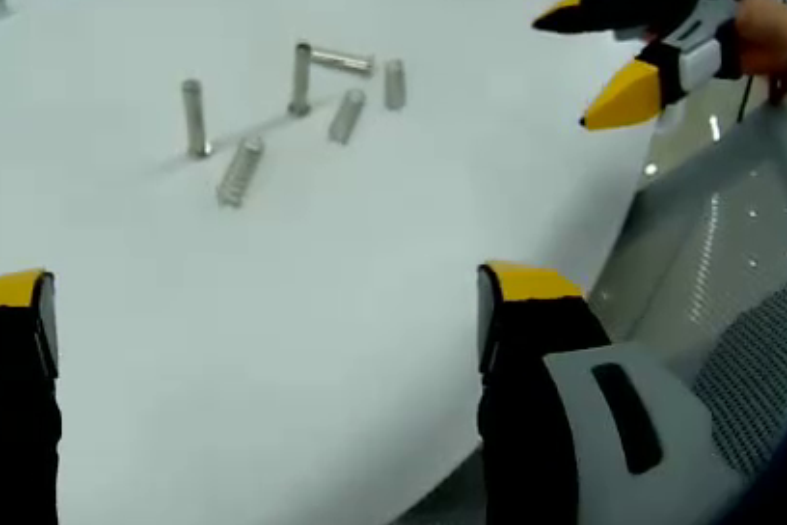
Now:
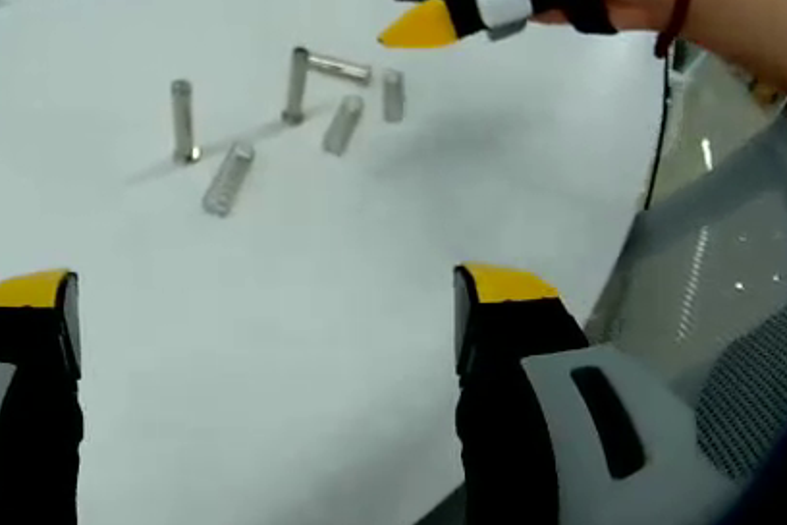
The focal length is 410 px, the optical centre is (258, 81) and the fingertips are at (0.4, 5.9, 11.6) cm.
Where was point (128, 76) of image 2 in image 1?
[137, 77]
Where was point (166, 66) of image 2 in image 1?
[174, 66]
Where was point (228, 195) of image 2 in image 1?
[240, 188]
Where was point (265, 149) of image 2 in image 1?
[273, 142]
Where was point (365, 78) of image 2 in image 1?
[367, 69]
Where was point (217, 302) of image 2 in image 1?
[233, 292]
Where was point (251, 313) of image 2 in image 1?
[267, 301]
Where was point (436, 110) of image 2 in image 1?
[435, 97]
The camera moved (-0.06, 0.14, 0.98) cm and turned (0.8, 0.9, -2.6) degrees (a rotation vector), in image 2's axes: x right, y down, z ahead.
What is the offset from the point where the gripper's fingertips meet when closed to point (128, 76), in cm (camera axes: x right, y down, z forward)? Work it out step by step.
Same point in image 1: (137, 77)
Lens distortion: small
Without the rotation = (137, 77) rotated by (-0.8, -0.9, 2.6) degrees = (130, 77)
Shift in x = 130 - 128 = 2 px, too small to triangulate
Estimated depth ≈ 33.4 cm
Right of the camera ≈ -11.0 cm
Down from the camera ≈ -0.5 cm
From the fingertips = (right, down, depth) - fingertips = (-11.0, -0.5, 33.4) - (0.4, 5.9, 11.6) = (-11.4, -6.4, 21.8) cm
Is that point where the fingertips would close? no
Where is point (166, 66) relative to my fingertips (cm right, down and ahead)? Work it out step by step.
Same point in image 1: (174, 66)
Lens distortion: small
Without the rotation = (174, 66) rotated by (-0.8, -0.9, 2.6) degrees = (168, 68)
Shift in x = 168 - 166 = 2 px, too small to triangulate
Estimated depth ≈ 34.8 cm
Right of the camera ≈ -8.0 cm
Down from the camera ≈ -1.3 cm
From the fingertips = (right, down, depth) - fingertips = (-8.0, -1.3, 34.8) - (0.4, 5.9, 11.6) = (-8.4, -7.2, 23.2) cm
Is that point where the fingertips would close? no
